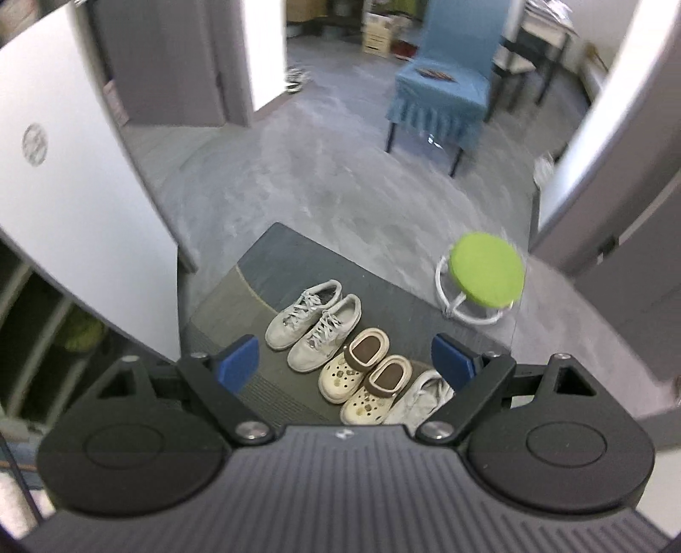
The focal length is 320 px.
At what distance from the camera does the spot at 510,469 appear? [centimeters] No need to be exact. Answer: 5 centimeters.
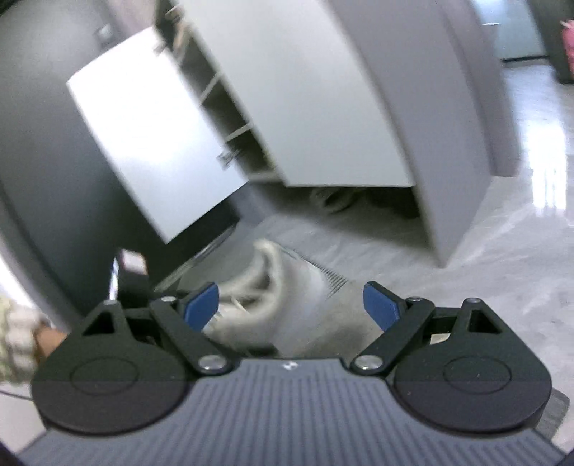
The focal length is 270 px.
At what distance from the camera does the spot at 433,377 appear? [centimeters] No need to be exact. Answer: 5 centimeters.
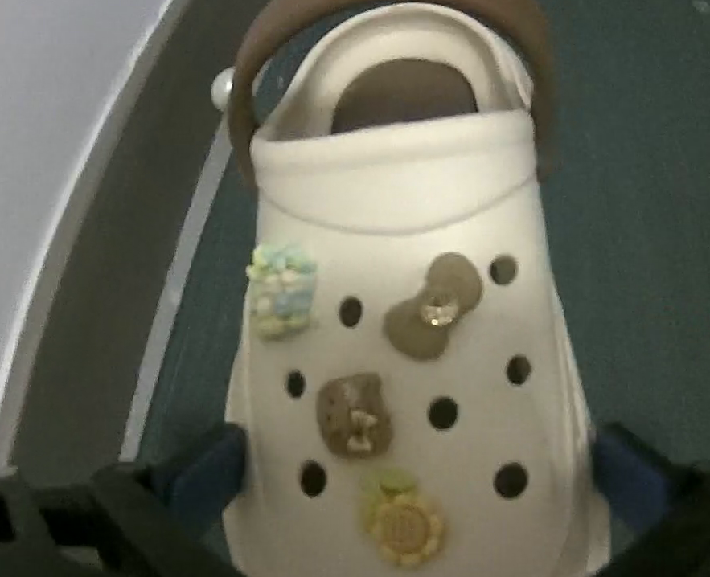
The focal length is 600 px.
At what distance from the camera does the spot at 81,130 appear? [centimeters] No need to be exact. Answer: 21 centimeters.
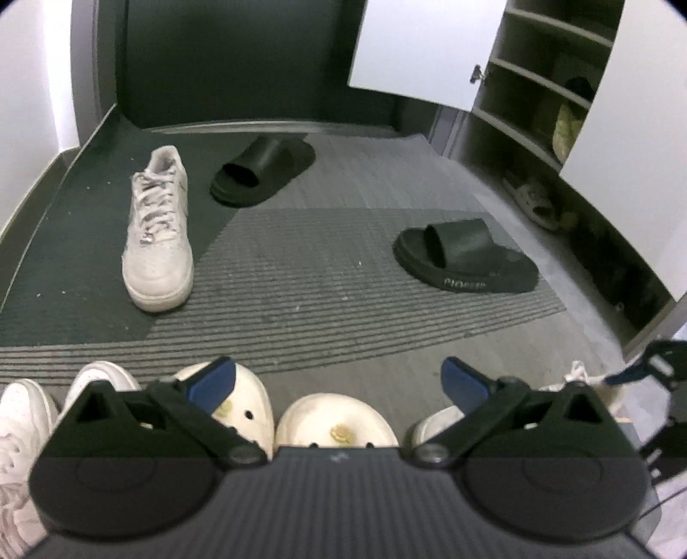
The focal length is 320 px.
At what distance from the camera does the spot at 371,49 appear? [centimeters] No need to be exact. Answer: 60 centimeters.
